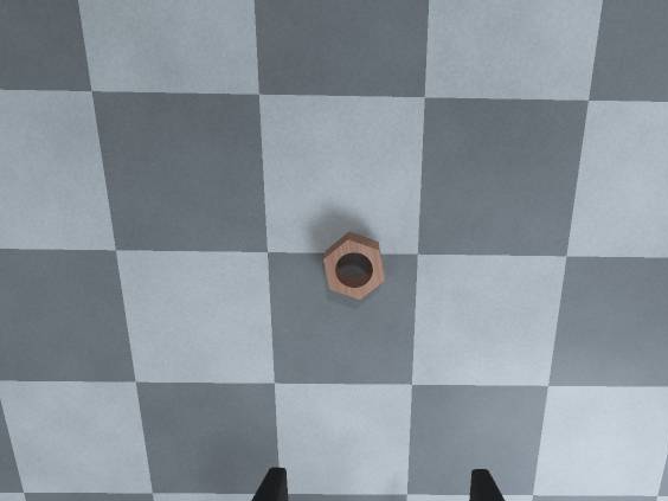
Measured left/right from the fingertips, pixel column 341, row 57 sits 1 centimetre left.
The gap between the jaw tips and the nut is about 7 centimetres.
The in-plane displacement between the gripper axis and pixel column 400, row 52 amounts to 1 centimetre right and 8 centimetres up.
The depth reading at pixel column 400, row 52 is 15 centimetres.
